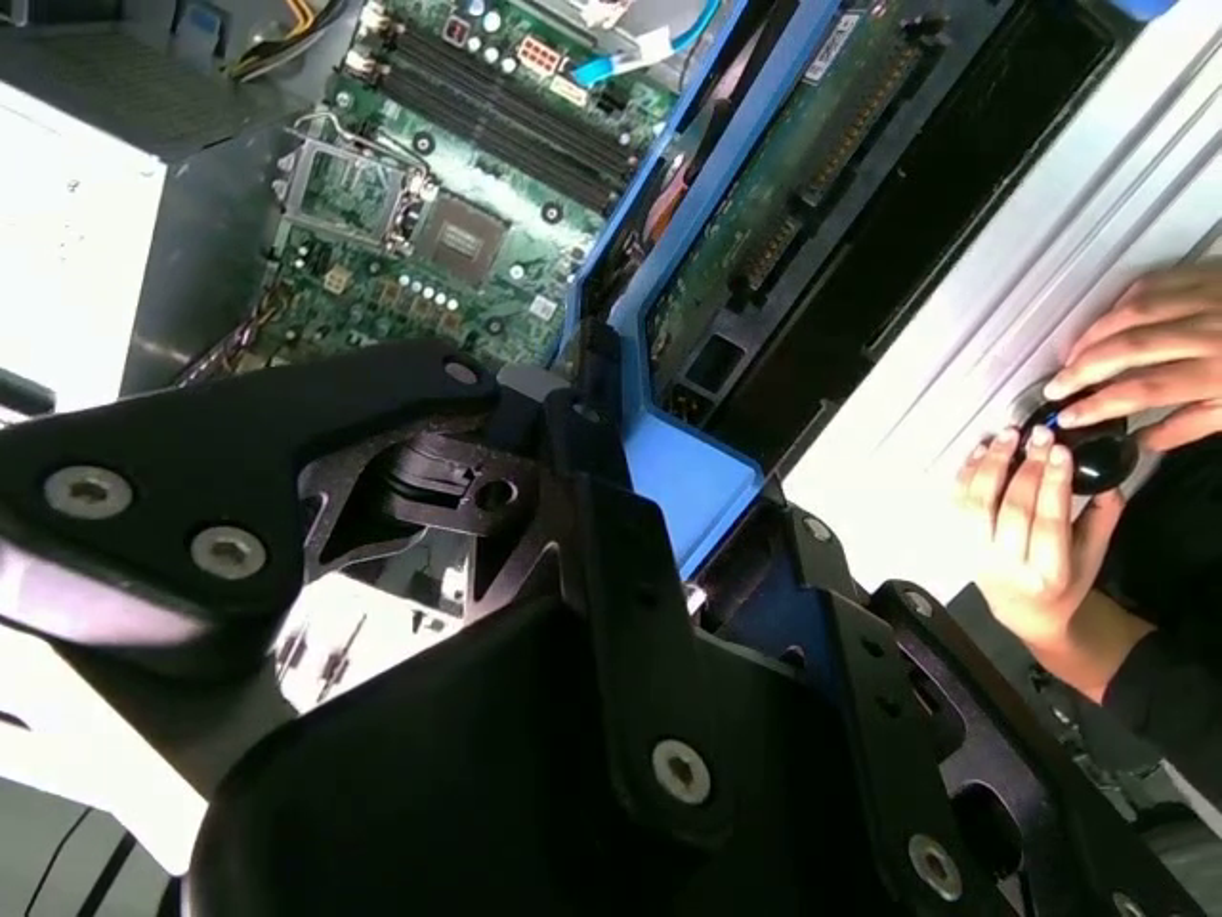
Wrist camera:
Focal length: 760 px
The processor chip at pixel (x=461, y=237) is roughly 1.6 inches across.
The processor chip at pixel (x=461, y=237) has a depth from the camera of 16.4 inches.
